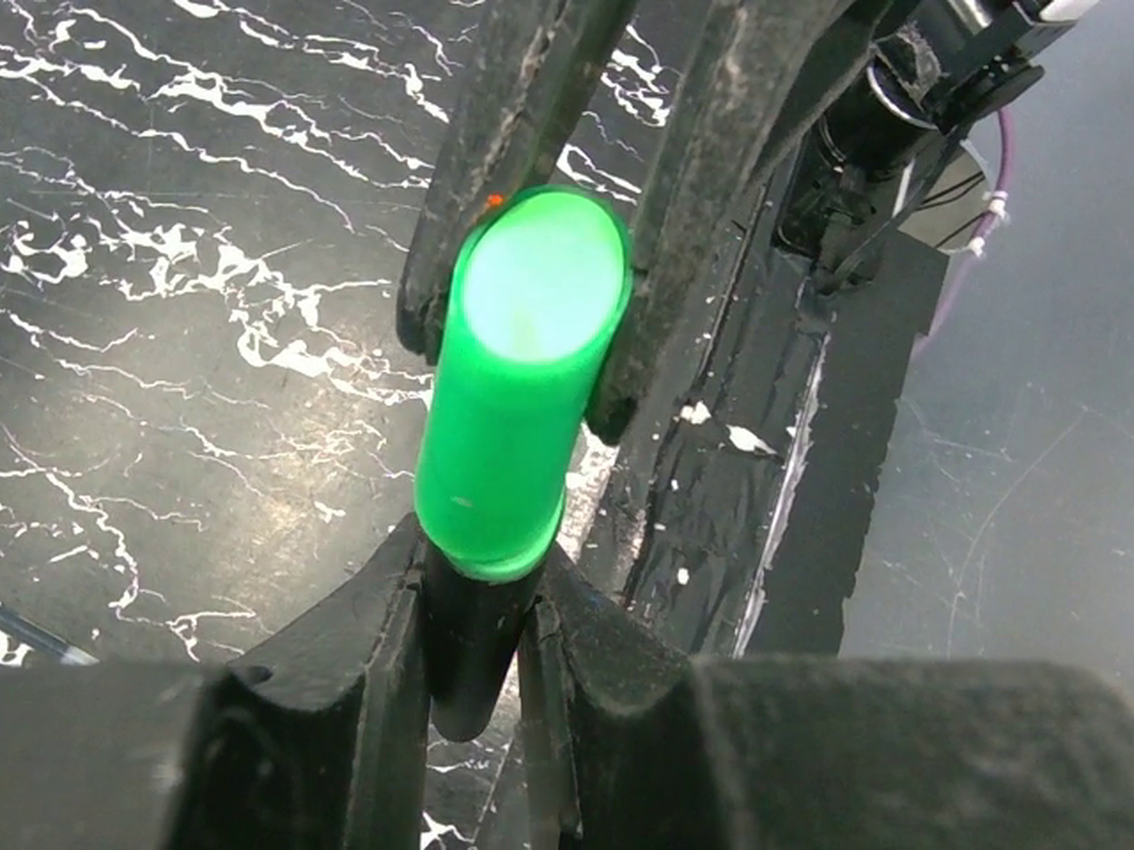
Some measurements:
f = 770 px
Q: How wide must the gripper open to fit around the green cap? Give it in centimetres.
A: 1.5 centimetres
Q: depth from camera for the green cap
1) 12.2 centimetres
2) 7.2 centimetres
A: 2)
